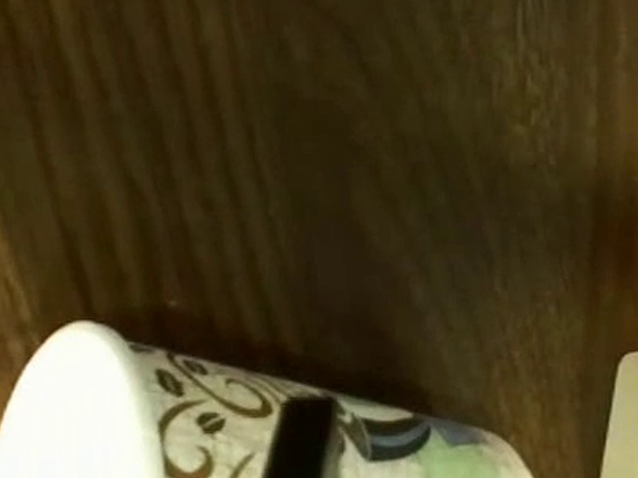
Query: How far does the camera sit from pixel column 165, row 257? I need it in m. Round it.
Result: 0.28
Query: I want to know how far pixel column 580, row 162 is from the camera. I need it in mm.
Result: 310
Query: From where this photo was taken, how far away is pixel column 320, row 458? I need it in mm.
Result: 137
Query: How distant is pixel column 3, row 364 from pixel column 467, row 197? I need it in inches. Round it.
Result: 5
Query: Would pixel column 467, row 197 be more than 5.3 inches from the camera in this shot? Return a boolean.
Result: true
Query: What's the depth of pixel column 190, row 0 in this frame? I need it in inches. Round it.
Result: 10
